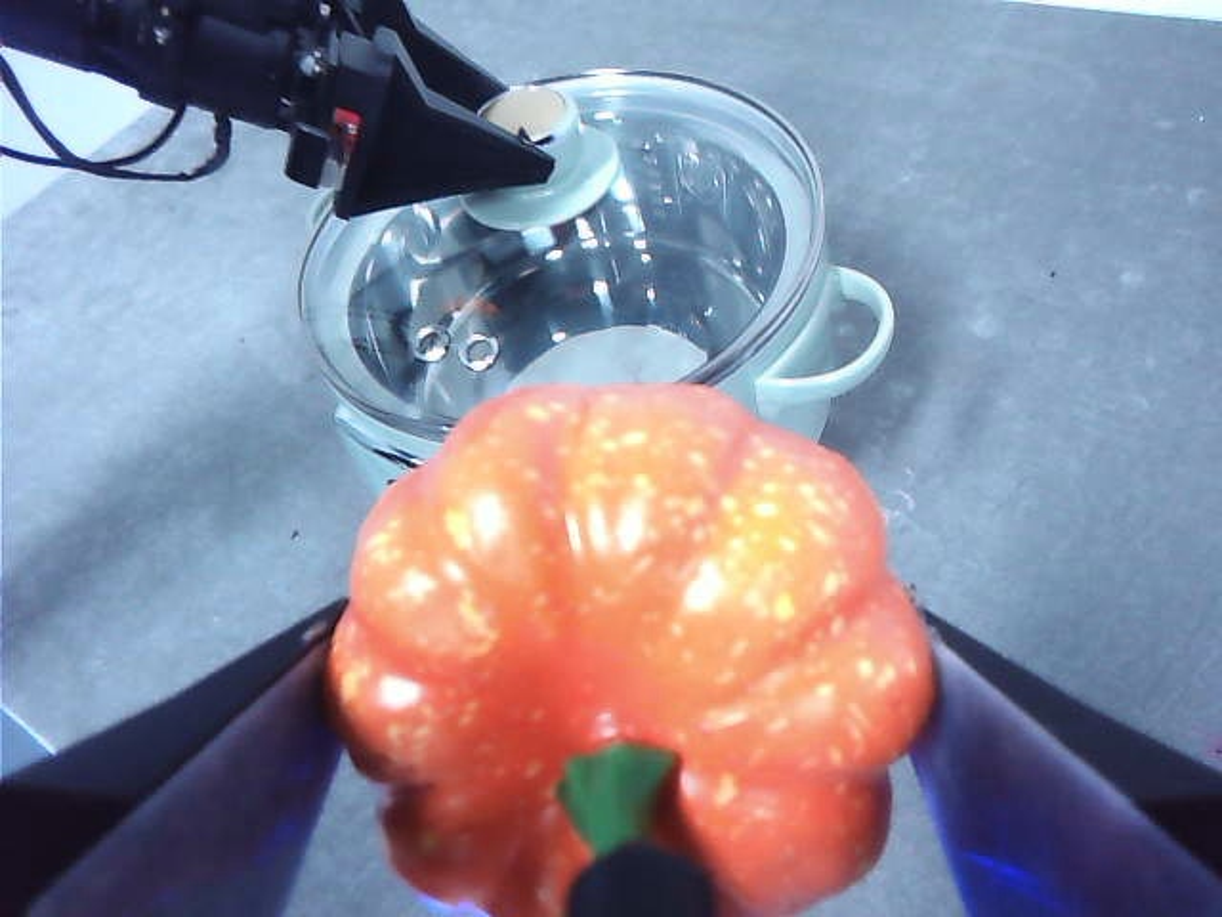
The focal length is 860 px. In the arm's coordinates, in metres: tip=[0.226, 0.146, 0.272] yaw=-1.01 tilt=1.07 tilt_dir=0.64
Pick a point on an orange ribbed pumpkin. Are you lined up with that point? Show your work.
Orange ribbed pumpkin: at (631, 633)
Spot straight below the gripper: (625, 622)
Error right in the image: about 0.006 m
Error up in the image: about -0.023 m
Image right, in the arm's axes = (cos(yaw), sin(yaw)) = (cos(-1.01), sin(-1.01)) = (0.532, -0.847)
Image up, in the arm's axes = (-sin(yaw), cos(yaw)) = (0.847, 0.532)
Move = error right * image right + error up * image up = 0.006 * (0.532, -0.847) + (-0.023) * (0.847, 0.532) = (-0.016, -0.017) m
Goal = tip + move = (0.226, 0.146) + (-0.016, -0.017) = (0.210, 0.129) m
Length of the move = sqrt((-0.016)^2 + (-0.017)^2) = 0.023 m
Lined up (within 0.02 m)? 0.023 >= 0.02, so no
